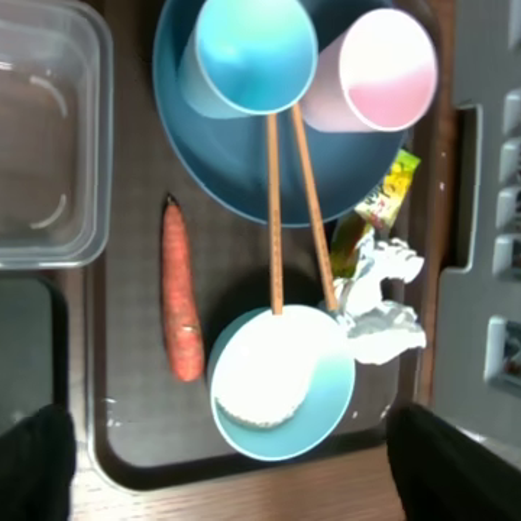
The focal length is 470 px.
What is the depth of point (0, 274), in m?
0.318
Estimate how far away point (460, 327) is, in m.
0.436
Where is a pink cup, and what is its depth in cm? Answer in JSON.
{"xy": [374, 86], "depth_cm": 33.8}
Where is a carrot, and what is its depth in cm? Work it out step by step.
Position in the image: (181, 316)
Endpoints: (165, 211), (189, 381)
Size in pixels = √((189 − 165)² + (381 − 211)²) = 172 px
Actual size ≈ 12.7 cm
Distance = focal length × actual size / size in pixels = 470 × 12.7 / 172 = 34.7 cm
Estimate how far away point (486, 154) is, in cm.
40.6
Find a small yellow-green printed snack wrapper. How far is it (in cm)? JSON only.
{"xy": [379, 207], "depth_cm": 40.7}
